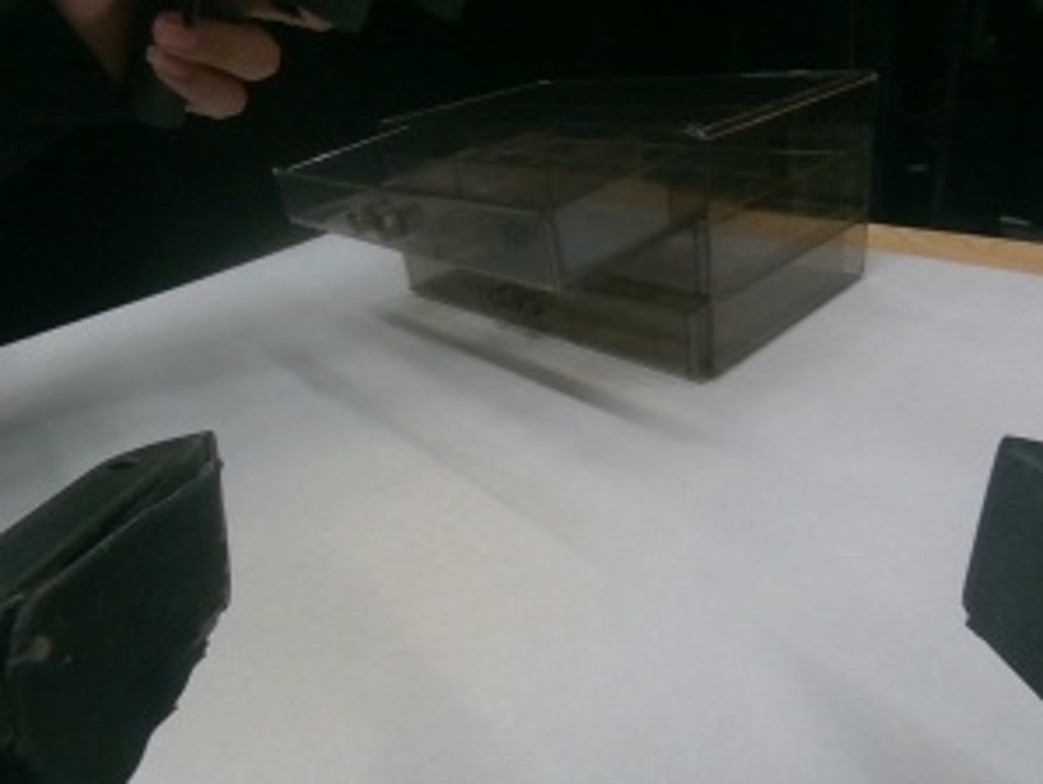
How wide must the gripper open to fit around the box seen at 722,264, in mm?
250 millimeters
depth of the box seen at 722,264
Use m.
0.315 meters
